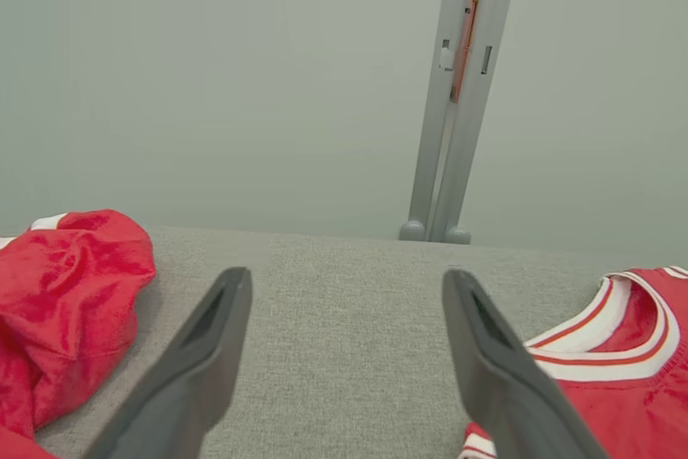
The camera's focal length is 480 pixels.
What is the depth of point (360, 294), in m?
0.331
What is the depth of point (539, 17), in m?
0.589
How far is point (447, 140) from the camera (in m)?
0.681
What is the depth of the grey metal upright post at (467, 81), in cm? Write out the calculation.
True span: about 8.1 cm
Edges: (430, 75), (490, 85)
Apparent span = sqrt((490 - 430)^2 + (85 - 75)^2) = 61 px
Depth = focal length * true span / apparent span = 480 * 8.1 / 61 = 63.7 cm
